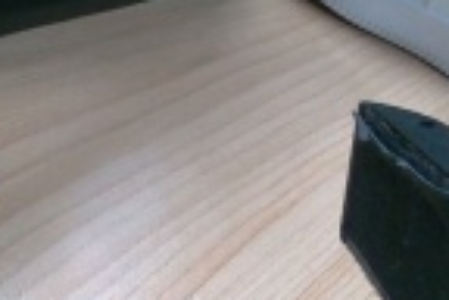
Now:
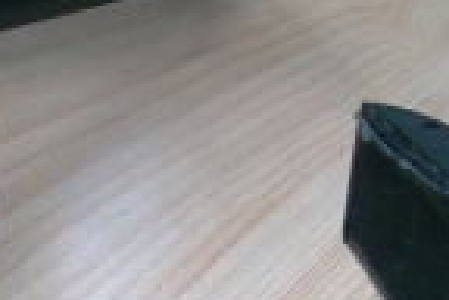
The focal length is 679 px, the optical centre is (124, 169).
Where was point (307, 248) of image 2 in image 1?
[311, 259]
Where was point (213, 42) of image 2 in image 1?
[221, 49]
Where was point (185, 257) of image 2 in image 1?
[187, 266]
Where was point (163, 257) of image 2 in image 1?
[165, 266]
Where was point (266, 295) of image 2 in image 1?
out of view
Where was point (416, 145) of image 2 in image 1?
on the gripper
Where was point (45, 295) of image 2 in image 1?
out of view
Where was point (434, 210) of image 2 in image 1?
on the gripper
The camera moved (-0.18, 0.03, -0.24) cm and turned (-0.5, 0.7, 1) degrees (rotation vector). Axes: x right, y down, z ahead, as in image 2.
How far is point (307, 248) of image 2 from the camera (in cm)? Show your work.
Match in image 1: (311, 259)
Lens distortion: small
With the camera's turn undone = (311, 259) rotated by (0.5, -0.7, -1) degrees = (303, 250)
Disparity in x = 303 - 307 = -4 px, too small to triangulate
Depth by eye: about 25.8 cm
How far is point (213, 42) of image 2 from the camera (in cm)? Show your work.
Match in image 1: (221, 49)
Lens distortion: small
With the camera's turn undone = (221, 49) rotated by (0.5, -0.7, -1) degrees = (211, 41)
Disparity in x = 211 - 213 = -2 px, too small to triangulate
Depth by eye: about 33.0 cm
